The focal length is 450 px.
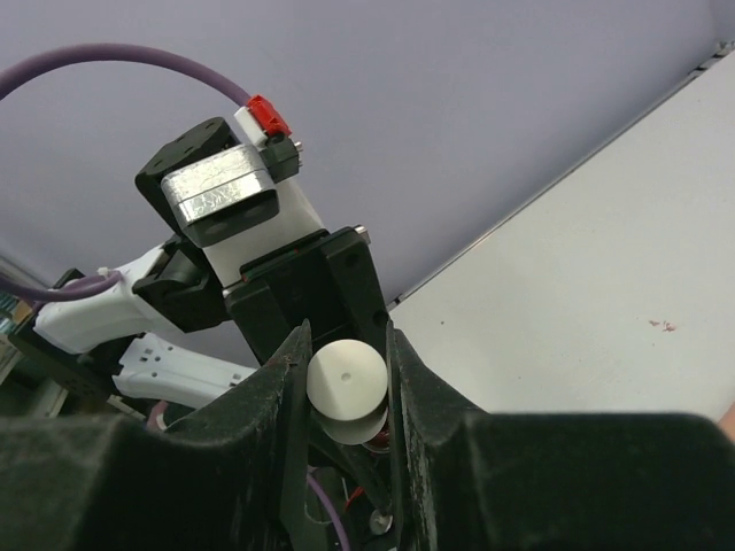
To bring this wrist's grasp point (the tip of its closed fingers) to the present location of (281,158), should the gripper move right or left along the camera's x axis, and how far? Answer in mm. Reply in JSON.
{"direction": "left", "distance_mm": 32}

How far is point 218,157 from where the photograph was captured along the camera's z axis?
18.1 centimetres

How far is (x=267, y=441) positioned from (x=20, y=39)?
65.9 centimetres

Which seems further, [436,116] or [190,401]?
[436,116]

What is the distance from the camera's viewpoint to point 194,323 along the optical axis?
34.4 cm

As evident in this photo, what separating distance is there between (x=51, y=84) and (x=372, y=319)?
56.0cm

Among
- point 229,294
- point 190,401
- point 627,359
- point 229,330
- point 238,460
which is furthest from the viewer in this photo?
point 229,330

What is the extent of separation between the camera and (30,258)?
635 mm

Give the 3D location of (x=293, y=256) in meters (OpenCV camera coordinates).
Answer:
(-0.037, -0.010, 0.220)

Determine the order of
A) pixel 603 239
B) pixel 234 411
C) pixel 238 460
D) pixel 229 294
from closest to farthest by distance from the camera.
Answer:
pixel 238 460 < pixel 234 411 < pixel 229 294 < pixel 603 239

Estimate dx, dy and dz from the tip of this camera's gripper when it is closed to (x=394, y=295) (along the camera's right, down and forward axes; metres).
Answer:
(0.049, 0.012, 0.659)

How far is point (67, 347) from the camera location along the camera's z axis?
0.447m

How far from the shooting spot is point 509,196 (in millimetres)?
766

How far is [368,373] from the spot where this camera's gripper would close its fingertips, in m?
0.026

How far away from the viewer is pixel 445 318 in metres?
0.661

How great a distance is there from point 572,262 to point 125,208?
61.4 centimetres

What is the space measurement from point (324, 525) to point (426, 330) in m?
0.292

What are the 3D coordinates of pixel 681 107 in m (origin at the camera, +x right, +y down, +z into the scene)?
(0.454, -0.249, 0.649)

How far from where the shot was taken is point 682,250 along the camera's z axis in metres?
0.499

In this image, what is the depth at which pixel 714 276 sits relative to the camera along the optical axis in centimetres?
45.7

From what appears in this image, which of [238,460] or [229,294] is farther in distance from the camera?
[229,294]

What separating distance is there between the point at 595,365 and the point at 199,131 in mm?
436

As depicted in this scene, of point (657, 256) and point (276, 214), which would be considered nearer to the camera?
point (276, 214)

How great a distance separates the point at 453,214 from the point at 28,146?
60.8cm

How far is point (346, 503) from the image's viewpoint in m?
0.535

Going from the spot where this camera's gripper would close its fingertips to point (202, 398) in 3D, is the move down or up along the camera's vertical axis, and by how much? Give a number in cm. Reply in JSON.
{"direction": "down", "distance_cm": 11.2}

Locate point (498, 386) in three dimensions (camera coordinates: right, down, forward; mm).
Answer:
(151, 127, 528)
